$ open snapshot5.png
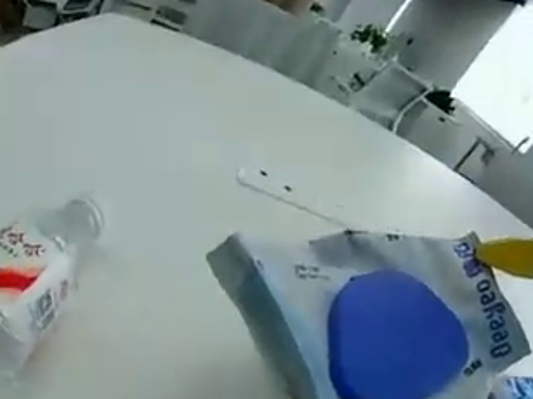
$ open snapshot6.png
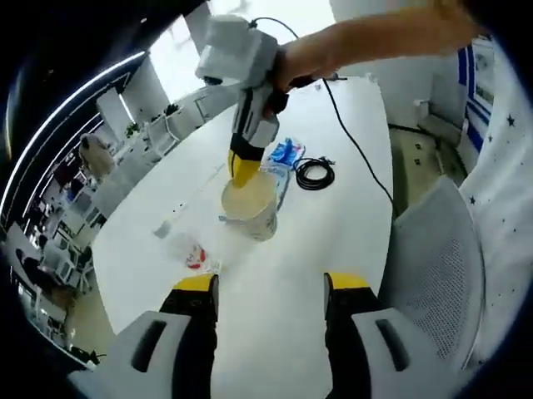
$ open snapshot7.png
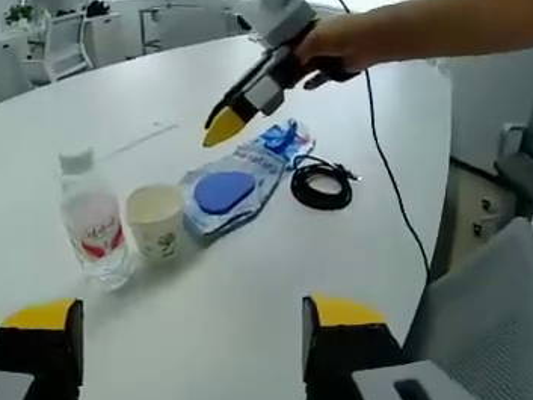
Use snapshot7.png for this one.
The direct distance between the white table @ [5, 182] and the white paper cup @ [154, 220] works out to 14.9 in.
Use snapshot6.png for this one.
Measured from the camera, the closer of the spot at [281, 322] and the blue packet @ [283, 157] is the spot at [281, 322].
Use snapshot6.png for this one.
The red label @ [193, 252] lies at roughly 10.6 in from the camera.
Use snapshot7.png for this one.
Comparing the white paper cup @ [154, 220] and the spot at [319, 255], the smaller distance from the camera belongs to the white paper cup @ [154, 220].
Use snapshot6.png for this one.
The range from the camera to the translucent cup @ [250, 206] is 7.9 in.
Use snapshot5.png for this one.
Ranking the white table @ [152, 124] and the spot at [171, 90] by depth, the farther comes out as the spot at [171, 90].
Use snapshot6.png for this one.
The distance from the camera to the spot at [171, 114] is 107.0 in.
